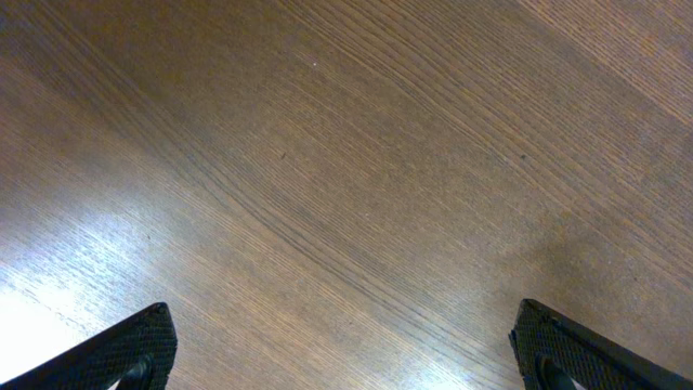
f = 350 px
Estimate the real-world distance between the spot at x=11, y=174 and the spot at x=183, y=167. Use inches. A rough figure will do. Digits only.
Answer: 7
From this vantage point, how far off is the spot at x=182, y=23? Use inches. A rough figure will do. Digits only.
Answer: 12
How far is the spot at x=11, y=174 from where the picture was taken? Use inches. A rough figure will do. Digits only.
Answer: 13
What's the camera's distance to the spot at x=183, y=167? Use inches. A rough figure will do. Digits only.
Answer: 12
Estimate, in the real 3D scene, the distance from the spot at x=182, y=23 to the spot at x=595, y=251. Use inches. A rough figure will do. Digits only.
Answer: 16
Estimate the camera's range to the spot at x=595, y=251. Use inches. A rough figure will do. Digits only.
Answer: 12
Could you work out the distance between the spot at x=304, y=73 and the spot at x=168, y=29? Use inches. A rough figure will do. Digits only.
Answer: 5
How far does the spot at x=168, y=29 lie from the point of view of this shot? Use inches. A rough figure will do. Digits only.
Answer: 12
